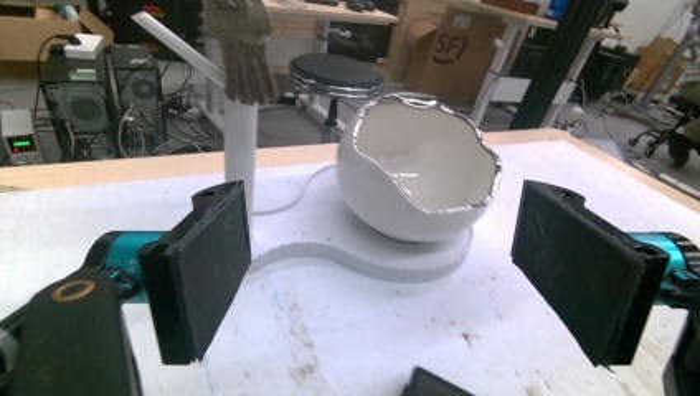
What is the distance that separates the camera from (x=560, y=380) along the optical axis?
0.245m

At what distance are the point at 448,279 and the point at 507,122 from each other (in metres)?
2.602

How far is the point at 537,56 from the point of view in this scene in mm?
2250

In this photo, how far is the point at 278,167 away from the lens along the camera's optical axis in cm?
39.6

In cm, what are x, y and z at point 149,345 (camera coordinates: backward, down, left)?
(-21.0, 8.7, 11.9)

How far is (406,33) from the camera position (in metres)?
2.614

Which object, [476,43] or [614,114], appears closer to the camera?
[476,43]

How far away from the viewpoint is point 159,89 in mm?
1395

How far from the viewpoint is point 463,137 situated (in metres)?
0.332

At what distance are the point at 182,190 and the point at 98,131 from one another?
3.733 feet

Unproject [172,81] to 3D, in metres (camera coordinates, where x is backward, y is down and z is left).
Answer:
(-2.037, -0.665, 1.016)

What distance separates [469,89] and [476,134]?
8.372 feet

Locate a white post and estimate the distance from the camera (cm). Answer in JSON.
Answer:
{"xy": [241, 141], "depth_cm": 22.3}

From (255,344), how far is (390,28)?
284.1cm

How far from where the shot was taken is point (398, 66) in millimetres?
2804

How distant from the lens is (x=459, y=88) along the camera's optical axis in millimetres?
2625

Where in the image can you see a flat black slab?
(438, 386)

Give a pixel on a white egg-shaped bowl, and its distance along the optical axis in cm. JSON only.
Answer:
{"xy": [413, 165], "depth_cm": 35.4}

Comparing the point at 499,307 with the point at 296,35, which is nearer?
the point at 499,307

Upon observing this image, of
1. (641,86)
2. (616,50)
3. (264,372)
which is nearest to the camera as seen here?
(264,372)
